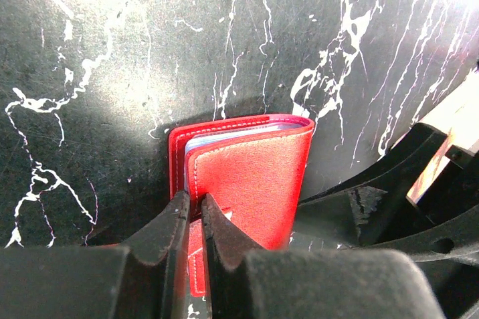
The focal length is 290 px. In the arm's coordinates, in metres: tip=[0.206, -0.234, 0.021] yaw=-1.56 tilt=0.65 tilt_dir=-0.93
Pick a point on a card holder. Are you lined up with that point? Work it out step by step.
Card holder: pixel (245, 168)
Spot straight below the gripper: (182, 186)
Offset right in the picture ≈ 0.023 m
Offset up in the picture ≈ 0.017 m
Picture right, in the arm's axes = (cos(yaw), sin(yaw)) = (cos(-1.56), sin(-1.56)) = (0.011, -1.000)
Picture up, in the arm's axes = (-sin(yaw), cos(yaw)) = (1.000, 0.011)
Move = offset right · picture right + offset up · picture up = 0.023 · (0.011, -1.000) + 0.017 · (1.000, 0.011) = (0.017, -0.023) m
New position = tip + move = (0.206, -0.234) + (0.017, -0.023) = (0.223, -0.257) m
Distance to move = √(0.017² + (-0.023)²) = 0.029 m
Lined up (within 0.02 m)? 0.029 ≥ 0.02, so no
